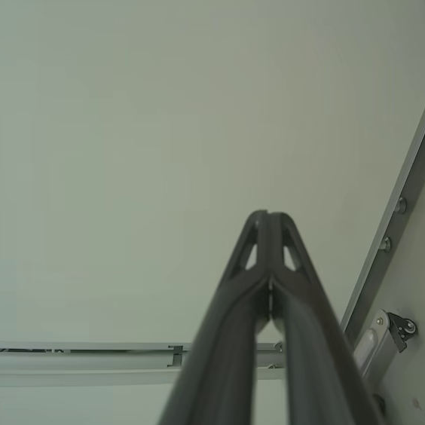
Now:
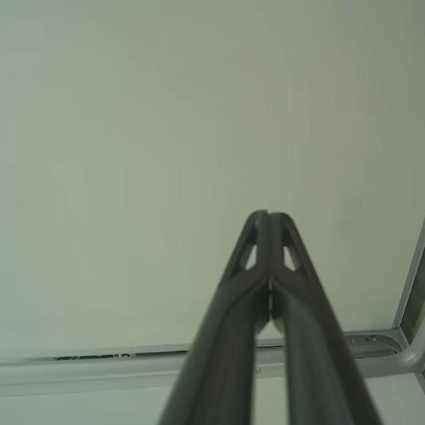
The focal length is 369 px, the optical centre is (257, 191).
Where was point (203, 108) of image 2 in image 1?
[169, 104]
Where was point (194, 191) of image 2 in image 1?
[151, 187]
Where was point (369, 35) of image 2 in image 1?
[341, 53]
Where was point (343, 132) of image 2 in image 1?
[307, 144]
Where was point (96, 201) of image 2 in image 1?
[45, 187]
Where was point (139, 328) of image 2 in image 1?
[77, 323]
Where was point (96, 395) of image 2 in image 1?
[23, 392]
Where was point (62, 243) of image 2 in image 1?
[2, 228]
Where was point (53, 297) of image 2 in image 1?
out of view
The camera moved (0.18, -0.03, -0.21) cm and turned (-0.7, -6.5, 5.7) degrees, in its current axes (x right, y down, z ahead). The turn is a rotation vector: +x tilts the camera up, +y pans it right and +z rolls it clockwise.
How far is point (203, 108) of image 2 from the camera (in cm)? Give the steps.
Same point in image 1: (169, 104)
Lens distortion: small
Without the rotation = (169, 104) rotated by (0.7, 6.5, -5.7) degrees = (204, 108)
Disparity in x = 204 - 203 = 1 px, too small to triangulate
Estimated depth ≈ 61.5 cm
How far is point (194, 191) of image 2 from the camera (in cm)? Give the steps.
Same point in image 1: (151, 187)
Lens distortion: small
Without the rotation = (151, 187) rotated by (0.7, 6.5, -5.7) degrees = (195, 191)
Disparity in x = 195 - 194 = 1 px, too small to triangulate
Estimated depth ≈ 68.9 cm
